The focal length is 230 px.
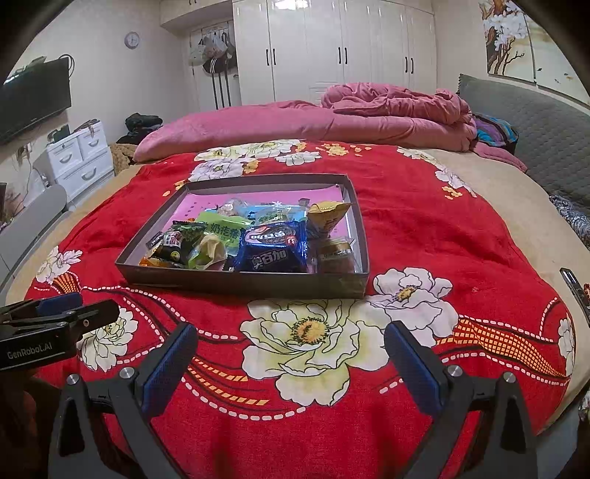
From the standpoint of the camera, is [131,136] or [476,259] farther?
[131,136]

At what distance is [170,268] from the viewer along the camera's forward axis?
0.688 ft

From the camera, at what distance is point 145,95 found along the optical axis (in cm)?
163.0

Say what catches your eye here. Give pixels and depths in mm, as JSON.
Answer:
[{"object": "dark shallow box", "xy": [243, 284], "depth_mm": 209}, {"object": "red flowered blanket", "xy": [424, 228], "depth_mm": 273}]

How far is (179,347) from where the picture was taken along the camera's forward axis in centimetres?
8.5

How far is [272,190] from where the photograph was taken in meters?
0.376

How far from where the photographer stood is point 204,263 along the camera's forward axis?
0.762 feet

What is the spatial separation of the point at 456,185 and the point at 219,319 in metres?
0.484

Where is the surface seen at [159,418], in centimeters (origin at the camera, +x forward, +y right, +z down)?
(12.2, -10.6, 12.7)

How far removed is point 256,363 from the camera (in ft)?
0.537

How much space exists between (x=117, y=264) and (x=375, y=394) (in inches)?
12.03

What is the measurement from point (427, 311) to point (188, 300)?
23.4 cm

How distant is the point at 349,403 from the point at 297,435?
0.140 ft

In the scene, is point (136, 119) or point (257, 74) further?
point (257, 74)

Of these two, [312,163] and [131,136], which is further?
[131,136]

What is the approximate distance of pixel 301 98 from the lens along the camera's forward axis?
6.924 ft

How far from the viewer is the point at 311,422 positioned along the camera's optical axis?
12.4 centimetres

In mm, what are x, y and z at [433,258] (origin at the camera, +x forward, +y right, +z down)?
(240, 173, 1)
